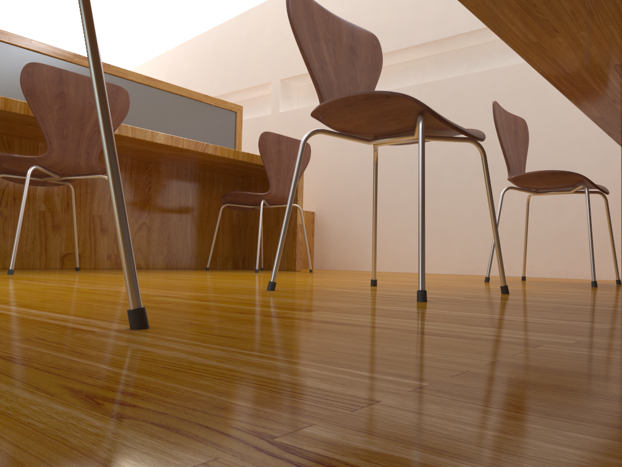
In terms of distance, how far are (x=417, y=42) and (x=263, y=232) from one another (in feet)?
5.20

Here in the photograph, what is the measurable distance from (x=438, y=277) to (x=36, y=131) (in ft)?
6.01

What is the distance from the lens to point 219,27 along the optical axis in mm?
4787

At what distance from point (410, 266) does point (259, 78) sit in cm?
204

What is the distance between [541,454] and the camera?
7.9 inches

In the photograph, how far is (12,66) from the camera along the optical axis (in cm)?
239

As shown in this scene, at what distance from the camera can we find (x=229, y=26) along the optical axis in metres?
4.70

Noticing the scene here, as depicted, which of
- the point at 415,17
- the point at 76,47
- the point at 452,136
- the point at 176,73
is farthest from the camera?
the point at 76,47

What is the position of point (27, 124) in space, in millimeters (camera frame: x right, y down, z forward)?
(-1077, -416, 2082)

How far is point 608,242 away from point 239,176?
2.04m

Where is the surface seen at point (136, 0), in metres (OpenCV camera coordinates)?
(-1.87, -2.49, 5.86)

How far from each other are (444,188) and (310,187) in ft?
3.49

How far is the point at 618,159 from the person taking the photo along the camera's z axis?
9.10 ft

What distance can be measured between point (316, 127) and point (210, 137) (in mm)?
1027

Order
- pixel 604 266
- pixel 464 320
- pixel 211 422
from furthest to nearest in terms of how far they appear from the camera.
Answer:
pixel 604 266 > pixel 464 320 > pixel 211 422

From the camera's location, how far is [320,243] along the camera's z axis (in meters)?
3.95

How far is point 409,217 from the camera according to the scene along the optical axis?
3508 mm

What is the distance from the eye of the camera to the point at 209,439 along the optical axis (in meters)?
0.21

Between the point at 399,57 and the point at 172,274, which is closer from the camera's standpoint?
the point at 172,274

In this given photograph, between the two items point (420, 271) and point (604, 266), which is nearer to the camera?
point (420, 271)

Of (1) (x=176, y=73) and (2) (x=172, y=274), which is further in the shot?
(1) (x=176, y=73)

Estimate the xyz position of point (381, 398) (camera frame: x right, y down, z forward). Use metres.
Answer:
(0.04, 0.08, 0.28)

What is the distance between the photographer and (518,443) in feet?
0.69
